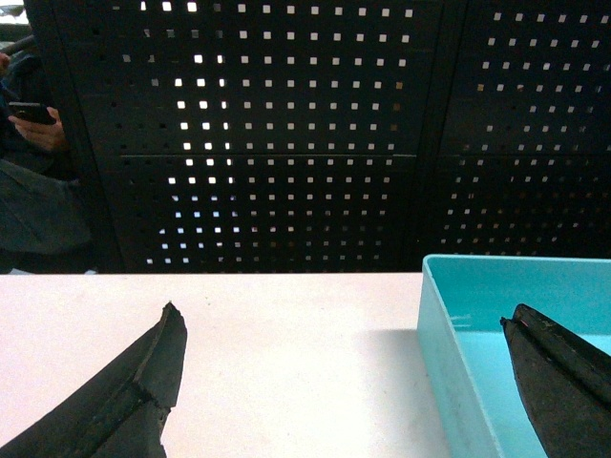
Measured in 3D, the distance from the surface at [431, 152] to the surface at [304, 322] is 44.8 centimetres.
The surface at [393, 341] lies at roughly 43.1 centimetres from the camera.
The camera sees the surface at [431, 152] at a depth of 73.3 centimetres.
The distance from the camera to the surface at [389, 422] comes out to 34.9 centimetres.
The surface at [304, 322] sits 45.5 centimetres from the camera.
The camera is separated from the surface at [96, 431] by 6.4 centimetres.
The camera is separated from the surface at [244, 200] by 75.1 centimetres.
